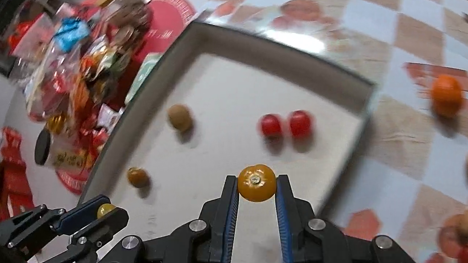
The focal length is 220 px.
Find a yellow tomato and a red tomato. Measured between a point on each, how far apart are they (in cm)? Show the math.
Yellow tomato: pixel (257, 182), depth ≈ 10.5 cm
Red tomato: pixel (300, 122), depth ≈ 17.4 cm
Gap across the image ≈ 4.6 cm
Depth gap = 17.4 - 10.5 = 6.9 cm
Total distance = √(gap across the image² + depth gap²) = √(4.6² + 6.9²) = 8.3 cm
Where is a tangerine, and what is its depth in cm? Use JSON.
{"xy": [445, 90], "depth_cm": 14.1}
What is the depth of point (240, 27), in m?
0.252
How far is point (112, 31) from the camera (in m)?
0.675
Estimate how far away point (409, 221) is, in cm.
14.3
